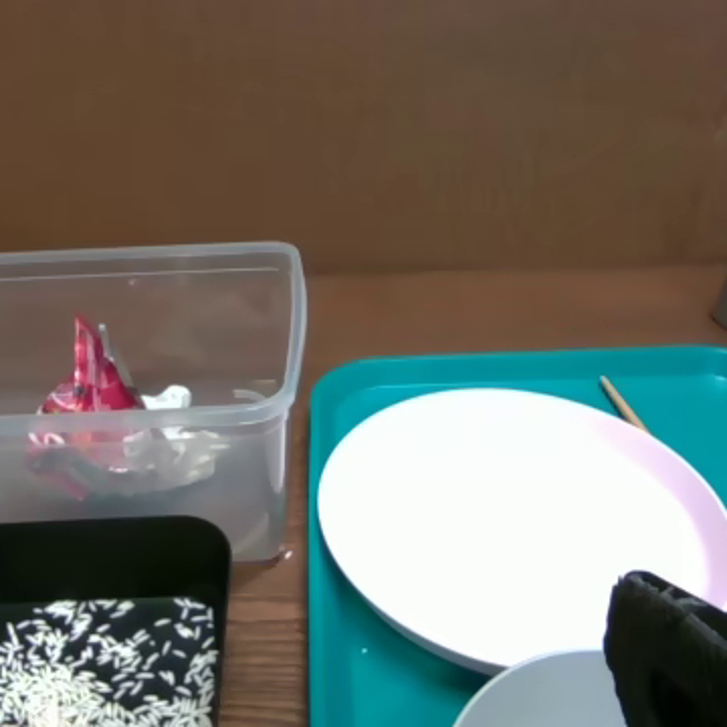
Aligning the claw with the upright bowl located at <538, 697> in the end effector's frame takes 79 mm right and 118 mm down.
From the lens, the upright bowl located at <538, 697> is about 212 mm away.
